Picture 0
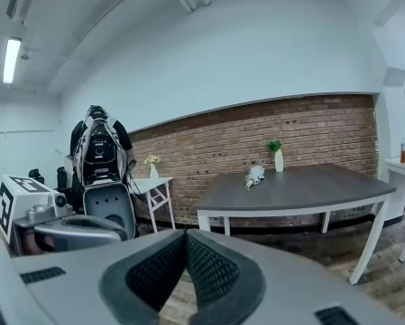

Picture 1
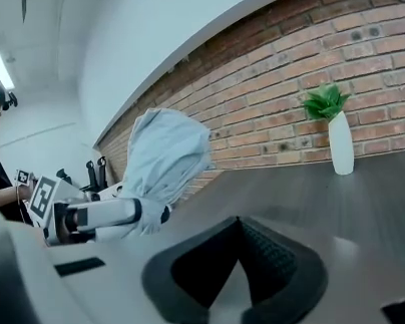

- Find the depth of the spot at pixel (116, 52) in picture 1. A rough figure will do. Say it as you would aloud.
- One hundred nine centimetres.
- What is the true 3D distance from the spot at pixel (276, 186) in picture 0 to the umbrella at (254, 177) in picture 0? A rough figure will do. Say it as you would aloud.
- Seventeen centimetres.
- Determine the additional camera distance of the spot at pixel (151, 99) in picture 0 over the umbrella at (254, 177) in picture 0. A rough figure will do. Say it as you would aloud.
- Fifty-three centimetres.
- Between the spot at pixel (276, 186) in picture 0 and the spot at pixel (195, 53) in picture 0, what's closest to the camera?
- The spot at pixel (276, 186) in picture 0.
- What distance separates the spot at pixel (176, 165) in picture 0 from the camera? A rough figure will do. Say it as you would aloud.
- One hundred sixty-seven centimetres.
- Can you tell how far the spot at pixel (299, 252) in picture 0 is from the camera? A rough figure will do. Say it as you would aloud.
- One hundred seven centimetres.
